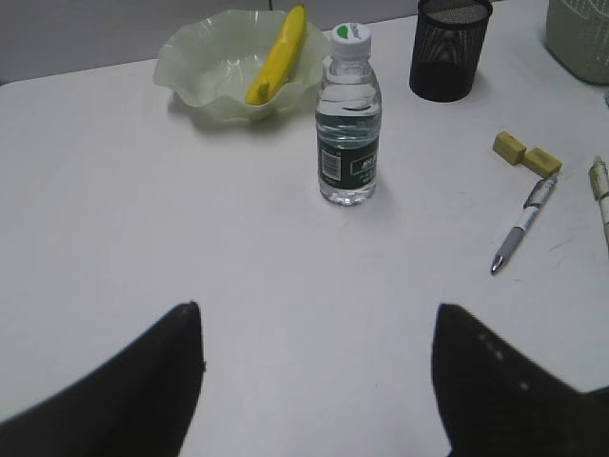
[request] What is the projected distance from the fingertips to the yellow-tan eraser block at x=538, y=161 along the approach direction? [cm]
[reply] Close to 36.5 centimetres.
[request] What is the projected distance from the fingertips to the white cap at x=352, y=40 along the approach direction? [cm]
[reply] Close to 27.9 centimetres.
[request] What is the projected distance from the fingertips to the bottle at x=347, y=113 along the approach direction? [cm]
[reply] Close to 29.3 centimetres.
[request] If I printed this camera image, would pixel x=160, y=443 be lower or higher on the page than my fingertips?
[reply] Pixel x=160, y=443 is lower in the camera image.
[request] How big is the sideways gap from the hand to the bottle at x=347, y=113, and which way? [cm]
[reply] Just about 3.1 centimetres to the right.
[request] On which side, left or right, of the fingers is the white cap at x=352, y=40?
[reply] The white cap at x=352, y=40? right.
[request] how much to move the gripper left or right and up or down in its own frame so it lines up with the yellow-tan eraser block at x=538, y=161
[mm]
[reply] Go 231 millimetres to the right and 48 millimetres down.
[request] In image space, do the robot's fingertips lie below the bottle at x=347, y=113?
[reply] Yes.
